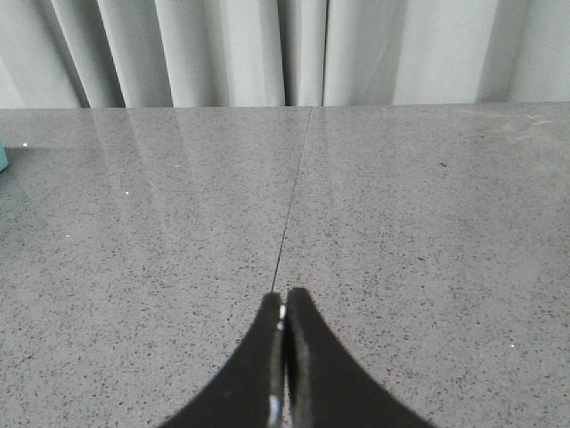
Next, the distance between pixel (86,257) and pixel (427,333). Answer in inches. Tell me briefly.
About 12.0 inches.
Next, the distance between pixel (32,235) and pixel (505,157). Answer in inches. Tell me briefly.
About 20.7 inches.
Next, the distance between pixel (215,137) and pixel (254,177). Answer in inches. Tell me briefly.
About 5.3 inches.
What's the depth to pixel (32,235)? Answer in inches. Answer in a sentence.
It's about 17.6 inches away.
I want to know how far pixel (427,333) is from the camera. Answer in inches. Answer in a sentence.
The camera is 12.4 inches from pixel (427,333).
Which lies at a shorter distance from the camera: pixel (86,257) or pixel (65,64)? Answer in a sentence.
Pixel (86,257) is closer.
